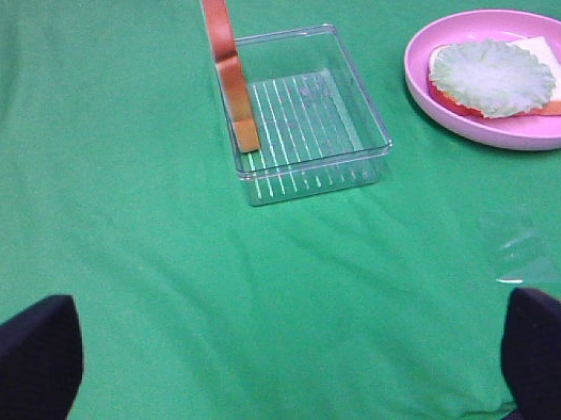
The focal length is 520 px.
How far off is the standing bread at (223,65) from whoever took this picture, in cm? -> Roughly 42.4cm.
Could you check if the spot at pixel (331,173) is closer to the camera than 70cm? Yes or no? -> yes
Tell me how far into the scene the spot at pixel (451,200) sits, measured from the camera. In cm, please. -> Close to 45.5cm.
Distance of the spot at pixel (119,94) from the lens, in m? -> 0.567m.
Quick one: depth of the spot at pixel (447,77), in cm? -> It's 51.6cm away.
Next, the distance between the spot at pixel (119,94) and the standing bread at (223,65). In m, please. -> About 0.191m apart.
